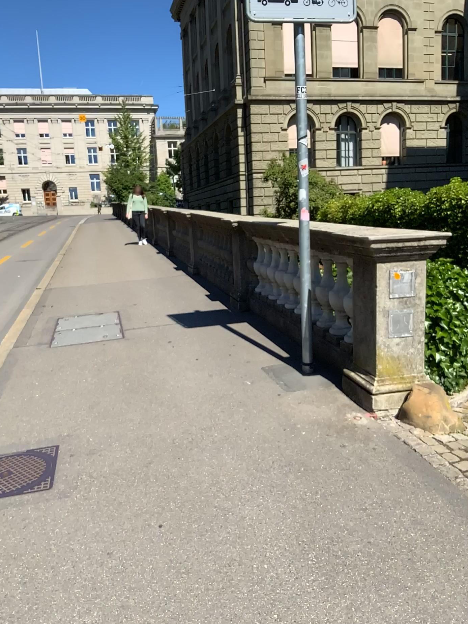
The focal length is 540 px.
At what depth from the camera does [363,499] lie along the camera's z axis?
7.92 feet

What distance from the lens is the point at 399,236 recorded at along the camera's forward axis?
3208mm

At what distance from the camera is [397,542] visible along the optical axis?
2.12m

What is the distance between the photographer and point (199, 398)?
12.1ft

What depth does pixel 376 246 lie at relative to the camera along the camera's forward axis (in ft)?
10.5

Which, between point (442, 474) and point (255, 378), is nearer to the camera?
point (442, 474)

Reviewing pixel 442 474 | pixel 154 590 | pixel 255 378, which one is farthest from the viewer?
pixel 255 378

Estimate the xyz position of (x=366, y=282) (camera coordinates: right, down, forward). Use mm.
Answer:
(864, -193, 3538)

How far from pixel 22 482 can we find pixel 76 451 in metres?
0.35

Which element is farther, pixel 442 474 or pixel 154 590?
pixel 442 474

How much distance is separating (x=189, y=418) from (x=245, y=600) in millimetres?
1575

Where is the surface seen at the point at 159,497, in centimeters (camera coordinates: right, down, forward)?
(-35, 86, 253)

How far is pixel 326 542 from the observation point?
2146 millimetres

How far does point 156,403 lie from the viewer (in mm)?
3625

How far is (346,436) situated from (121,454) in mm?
1239

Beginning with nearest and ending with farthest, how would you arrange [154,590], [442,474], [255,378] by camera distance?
[154,590]
[442,474]
[255,378]

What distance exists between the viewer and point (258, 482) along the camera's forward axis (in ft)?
8.57

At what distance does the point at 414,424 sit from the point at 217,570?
1.61 meters

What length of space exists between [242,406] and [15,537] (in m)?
1.60

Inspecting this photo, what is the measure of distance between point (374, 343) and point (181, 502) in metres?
1.51

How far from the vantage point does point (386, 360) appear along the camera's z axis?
3289mm

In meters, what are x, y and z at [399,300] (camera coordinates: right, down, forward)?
(1.00, -0.07, 3.28)
